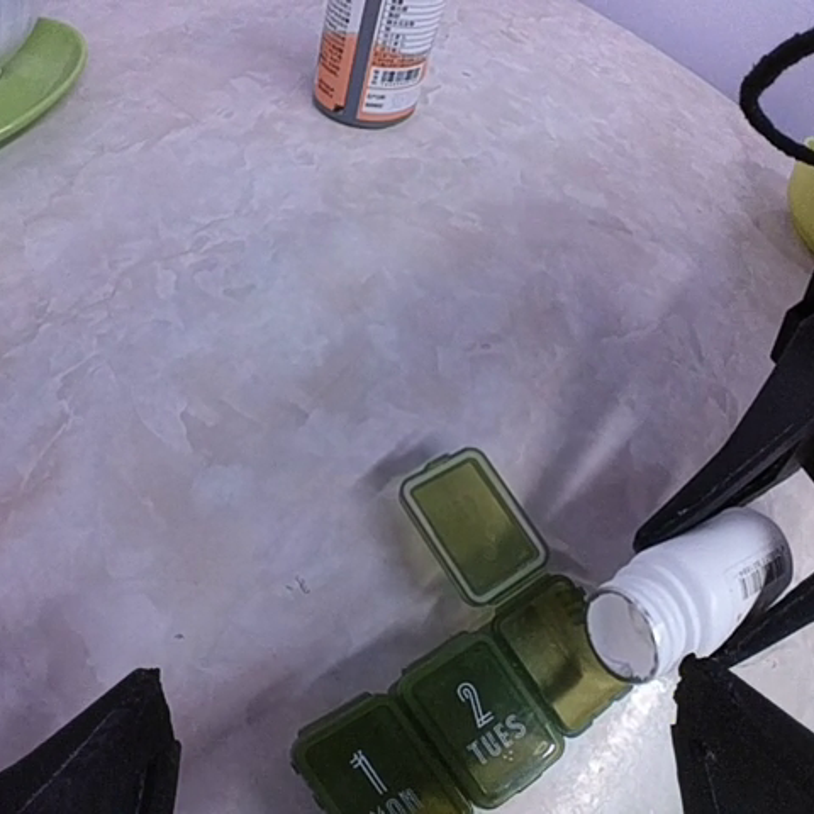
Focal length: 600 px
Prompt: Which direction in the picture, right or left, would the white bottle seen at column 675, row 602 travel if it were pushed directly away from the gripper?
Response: right

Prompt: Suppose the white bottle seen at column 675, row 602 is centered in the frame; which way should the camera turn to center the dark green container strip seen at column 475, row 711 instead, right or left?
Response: left

